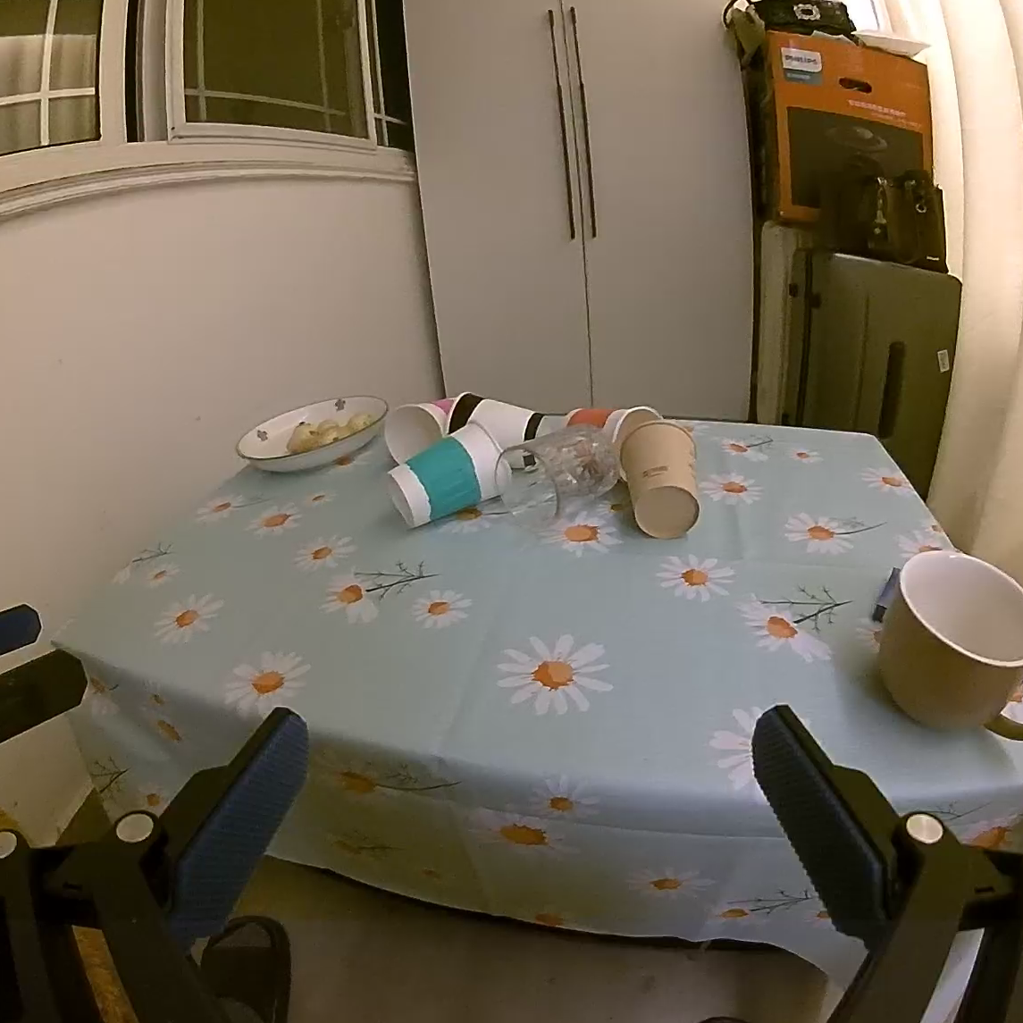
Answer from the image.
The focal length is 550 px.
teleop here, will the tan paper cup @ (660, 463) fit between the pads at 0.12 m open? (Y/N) Y
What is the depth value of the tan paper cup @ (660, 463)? 0.414 m
